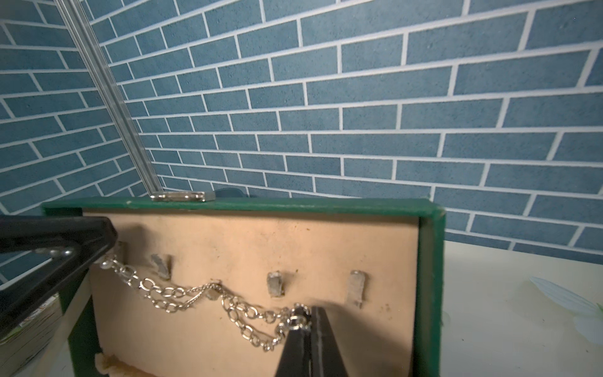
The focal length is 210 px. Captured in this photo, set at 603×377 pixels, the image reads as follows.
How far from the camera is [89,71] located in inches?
21.00

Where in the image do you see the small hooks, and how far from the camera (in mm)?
(276,285), 112 mm

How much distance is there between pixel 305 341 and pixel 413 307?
52 mm

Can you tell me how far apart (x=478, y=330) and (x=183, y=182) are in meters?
0.714

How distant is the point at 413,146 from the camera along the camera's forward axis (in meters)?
0.338

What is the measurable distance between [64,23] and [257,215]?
0.753m

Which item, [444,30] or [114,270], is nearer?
[114,270]

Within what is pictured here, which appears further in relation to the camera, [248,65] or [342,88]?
[248,65]

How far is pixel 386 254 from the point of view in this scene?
0.097 m

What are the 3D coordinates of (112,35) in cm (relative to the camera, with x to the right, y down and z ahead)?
(-44.5, -34.7, 49.1)

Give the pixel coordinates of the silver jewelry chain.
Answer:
[241,309]

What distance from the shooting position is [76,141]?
52.6cm

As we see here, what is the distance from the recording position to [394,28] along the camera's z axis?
284 mm

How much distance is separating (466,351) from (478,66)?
315mm

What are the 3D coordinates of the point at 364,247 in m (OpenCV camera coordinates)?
(0.028, 0.023, 0.100)

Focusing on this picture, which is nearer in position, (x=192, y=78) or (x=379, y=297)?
(x=379, y=297)

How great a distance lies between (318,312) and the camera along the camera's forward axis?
8.9 cm

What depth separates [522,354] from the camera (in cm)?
21.9

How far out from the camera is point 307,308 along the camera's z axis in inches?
4.38
